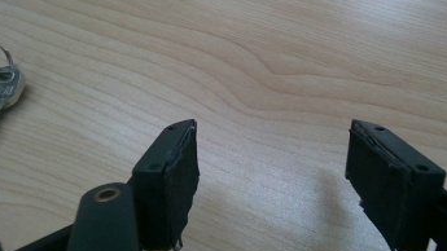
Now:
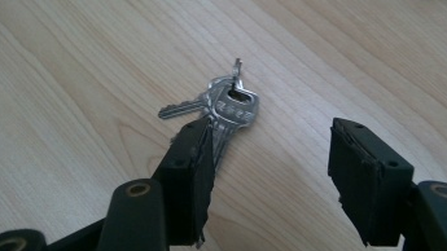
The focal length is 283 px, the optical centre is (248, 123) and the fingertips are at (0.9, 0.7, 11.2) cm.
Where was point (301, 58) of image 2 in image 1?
[76, 38]
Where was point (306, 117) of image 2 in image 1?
[84, 80]
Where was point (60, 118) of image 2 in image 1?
out of view
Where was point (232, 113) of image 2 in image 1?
out of view
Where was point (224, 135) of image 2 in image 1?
out of view
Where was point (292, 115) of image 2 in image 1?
[69, 84]
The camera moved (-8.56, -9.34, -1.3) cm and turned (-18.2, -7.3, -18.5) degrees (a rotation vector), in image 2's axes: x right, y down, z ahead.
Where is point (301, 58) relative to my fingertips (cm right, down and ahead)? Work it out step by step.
Match in image 1: (76, 38)
Lens distortion: small
Corrected for the turn = (76, 38) rotated by (18.2, 7.3, 18.5) degrees = (149, -118)
Shift in y = -118 - 58 = -176 px
Pixels from centre = -118 - 123 = -241 px
Depth = (focal length · move down - pixels from centre · move ahead) / shift = (283 · (-9.34) - (-241) · (-1.3)) / (-176) = (-2643.22 - 313.3) / (-176) = -2956.52 / (-176) = 16.8 cm
Right of the camera = (x - centre x) · depth / focal length = (301 - 248) · 16.8 / 283 = 3.1 cm
Down from the camera = (y - centre y) · depth / focal length = (58 - 123) · 16.8 / 283 = -3.9 cm
Offset = (right, down, depth) - fingertips = (3.1, -3.9, 16.8) - (0.9, 0.7, 11.2) = (2.2, -4.6, 5.6) cm
Would the fingertips close on that exact spot? no
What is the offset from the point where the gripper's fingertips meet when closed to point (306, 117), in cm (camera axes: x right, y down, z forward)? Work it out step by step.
Match in image 1: (84, 80)
Lens distortion: small
Corrected for the turn = (84, 80) rotated by (18.2, 7.3, 18.5) degrees = (149, -63)
Shift in y = -63 - 117 = -180 px
Pixels from centre = -63 - 123 = -186 px
Depth = (focal length · move down - pixels from centre · move ahead) / shift = (283 · (-9.34) - (-186) · (-1.3)) / (-180) = (-2643.22 - 241.8) / (-180) = -2885.02 / (-180) = 16.0 cm
Right of the camera = (x - centre x) · depth / focal length = (306 - 248) · 16.0 / 283 = 3.3 cm
Down from the camera = (y - centre y) · depth / focal length = (117 - 123) · 16.0 / 283 = -0.3 cm
Offset = (right, down, depth) - fingertips = (3.3, -0.3, 16.0) - (0.9, 0.7, 11.2) = (2.4, -1.0, 4.8) cm
Would the fingertips close on that exact spot? no
